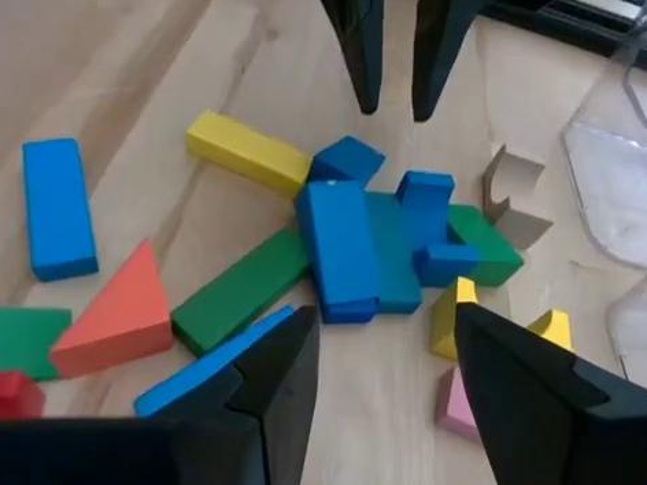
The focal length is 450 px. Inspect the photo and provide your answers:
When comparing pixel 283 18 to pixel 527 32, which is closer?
pixel 283 18

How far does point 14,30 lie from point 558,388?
0.354 metres

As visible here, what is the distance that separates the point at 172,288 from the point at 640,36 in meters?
0.342

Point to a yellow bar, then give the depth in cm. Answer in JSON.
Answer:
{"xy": [247, 148], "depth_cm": 25.5}

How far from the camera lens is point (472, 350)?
0.089m

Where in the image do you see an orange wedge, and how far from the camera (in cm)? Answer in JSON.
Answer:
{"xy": [118, 313], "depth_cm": 17.3}

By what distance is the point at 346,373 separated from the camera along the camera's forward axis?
0.208m

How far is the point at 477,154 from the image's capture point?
32.6 cm

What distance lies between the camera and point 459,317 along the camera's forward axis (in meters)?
0.098

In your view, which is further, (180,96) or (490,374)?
(180,96)

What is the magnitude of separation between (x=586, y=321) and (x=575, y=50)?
353 millimetres

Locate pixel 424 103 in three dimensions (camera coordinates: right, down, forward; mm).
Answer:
(47, -65, 207)

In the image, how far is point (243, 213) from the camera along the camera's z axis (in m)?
0.247

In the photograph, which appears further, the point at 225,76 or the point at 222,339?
the point at 225,76

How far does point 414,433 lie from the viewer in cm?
19.9

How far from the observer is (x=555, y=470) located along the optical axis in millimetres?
61

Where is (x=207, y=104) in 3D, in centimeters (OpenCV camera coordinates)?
(-7.4, -8.8, 29.0)

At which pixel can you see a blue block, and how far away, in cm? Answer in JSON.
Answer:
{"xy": [339, 251], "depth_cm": 21.6}

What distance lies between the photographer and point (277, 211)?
0.253m

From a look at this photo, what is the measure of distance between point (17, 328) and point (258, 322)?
0.311 feet
